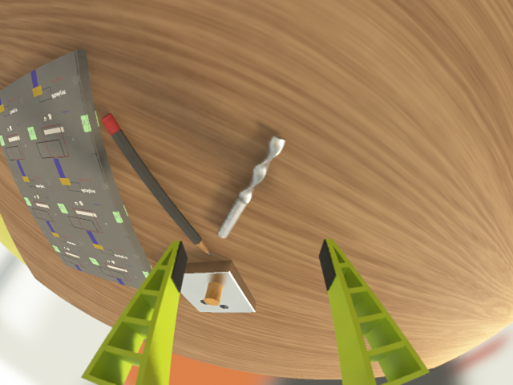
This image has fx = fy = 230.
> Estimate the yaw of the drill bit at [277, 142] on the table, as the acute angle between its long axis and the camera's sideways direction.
~63°
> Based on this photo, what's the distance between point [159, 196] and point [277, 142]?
~83 mm
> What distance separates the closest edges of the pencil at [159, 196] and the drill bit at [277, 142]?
~16 mm
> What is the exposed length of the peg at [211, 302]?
~17 mm
